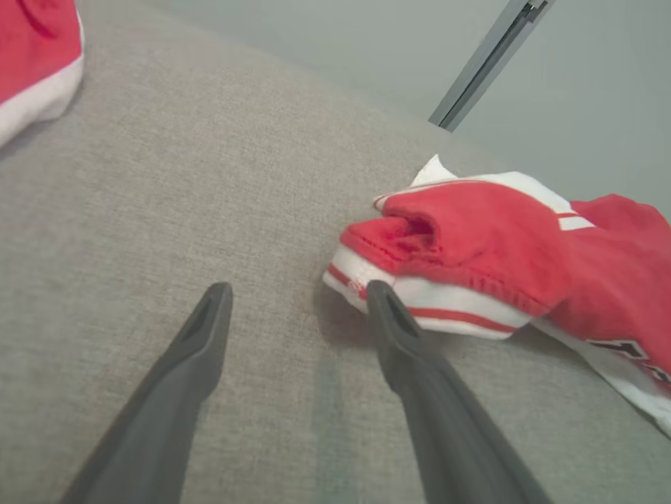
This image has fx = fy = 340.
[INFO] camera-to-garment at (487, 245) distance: 12 cm.
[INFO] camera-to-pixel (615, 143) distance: 77 cm.
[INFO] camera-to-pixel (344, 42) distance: 62 cm.
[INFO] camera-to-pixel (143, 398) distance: 6 cm.
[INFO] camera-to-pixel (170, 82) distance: 20 cm.
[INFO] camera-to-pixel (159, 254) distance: 12 cm.
